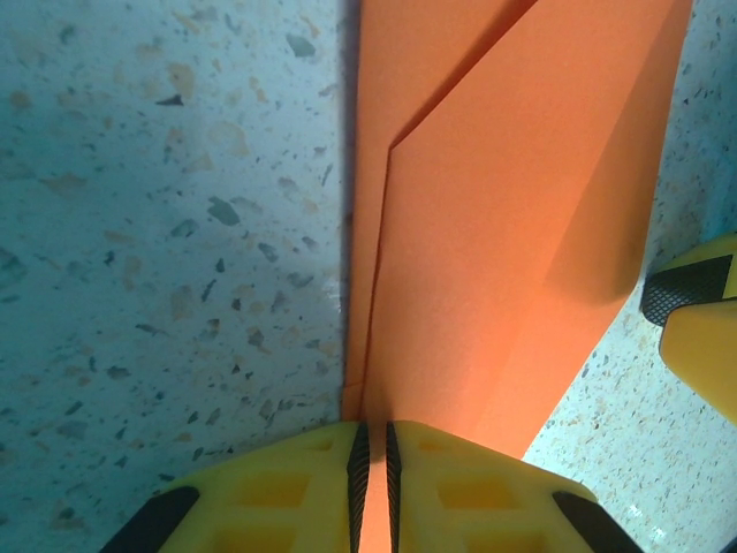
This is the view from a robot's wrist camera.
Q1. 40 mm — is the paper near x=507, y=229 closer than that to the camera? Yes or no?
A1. No

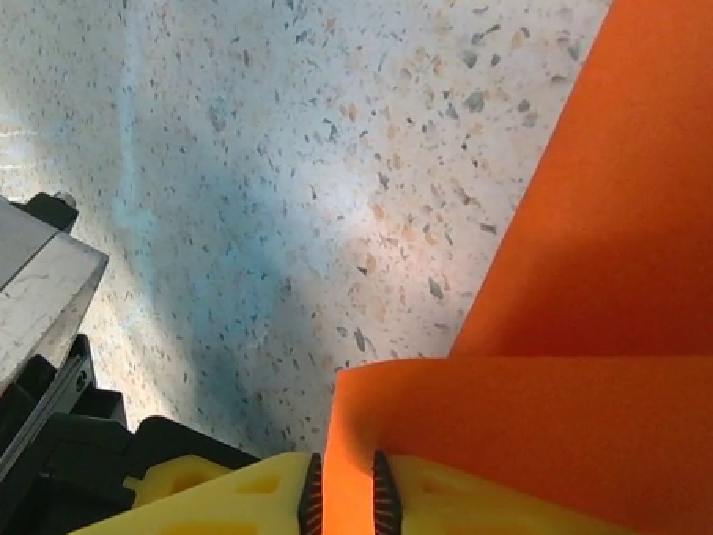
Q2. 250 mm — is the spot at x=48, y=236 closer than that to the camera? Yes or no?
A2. Yes

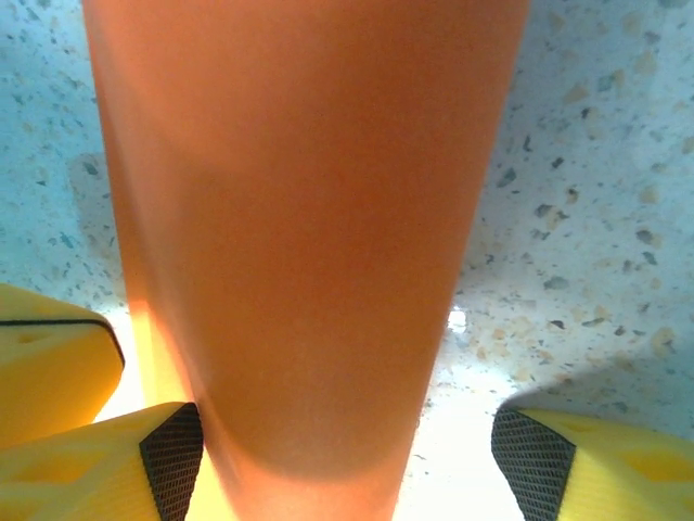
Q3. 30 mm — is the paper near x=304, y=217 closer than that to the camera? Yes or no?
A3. No

